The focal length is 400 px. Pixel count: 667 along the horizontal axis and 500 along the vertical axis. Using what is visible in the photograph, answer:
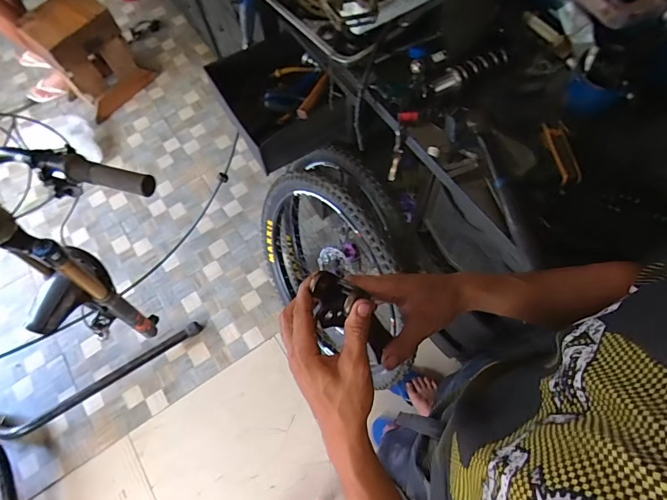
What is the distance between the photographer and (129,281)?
5.235 feet

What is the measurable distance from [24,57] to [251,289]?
5.857ft

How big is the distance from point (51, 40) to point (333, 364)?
1.951 meters

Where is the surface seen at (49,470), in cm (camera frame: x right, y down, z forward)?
(-96.5, 75.0, 136.2)

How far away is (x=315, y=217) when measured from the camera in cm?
154.7

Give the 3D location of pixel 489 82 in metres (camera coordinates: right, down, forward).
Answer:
(0.304, -0.328, 0.782)

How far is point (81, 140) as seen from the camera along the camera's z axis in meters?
1.853

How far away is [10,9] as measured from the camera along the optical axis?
65.78 inches

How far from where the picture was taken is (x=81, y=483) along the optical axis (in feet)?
4.411

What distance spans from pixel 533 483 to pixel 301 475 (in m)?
1.260

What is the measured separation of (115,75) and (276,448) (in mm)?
1893

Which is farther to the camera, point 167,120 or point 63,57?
point 167,120

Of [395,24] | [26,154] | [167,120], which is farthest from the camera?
[167,120]

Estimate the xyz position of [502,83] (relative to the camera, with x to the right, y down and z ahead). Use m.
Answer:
(0.330, -0.326, 0.782)

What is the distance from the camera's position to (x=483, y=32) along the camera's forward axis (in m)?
0.837

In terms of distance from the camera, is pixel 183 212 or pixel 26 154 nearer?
pixel 26 154

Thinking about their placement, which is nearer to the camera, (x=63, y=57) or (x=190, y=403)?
(x=190, y=403)

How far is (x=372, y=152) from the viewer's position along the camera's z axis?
1.027 meters

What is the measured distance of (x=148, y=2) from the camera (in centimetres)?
223.3

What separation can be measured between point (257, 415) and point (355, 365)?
1172 mm

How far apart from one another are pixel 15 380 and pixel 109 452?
471mm

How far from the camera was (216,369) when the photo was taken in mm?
1447

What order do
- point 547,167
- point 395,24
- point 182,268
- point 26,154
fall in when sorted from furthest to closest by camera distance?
point 182,268 > point 395,24 > point 547,167 > point 26,154
